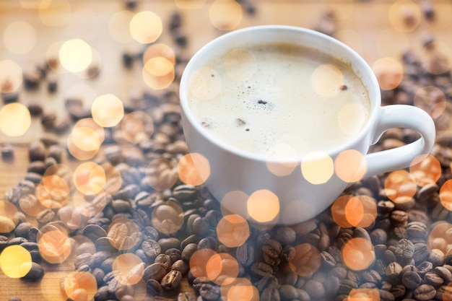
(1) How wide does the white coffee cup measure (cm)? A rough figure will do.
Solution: 11 cm
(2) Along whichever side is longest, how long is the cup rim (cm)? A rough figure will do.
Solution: 9 cm
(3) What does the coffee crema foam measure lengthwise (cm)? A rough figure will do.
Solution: 8 cm
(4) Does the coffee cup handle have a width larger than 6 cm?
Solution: nope
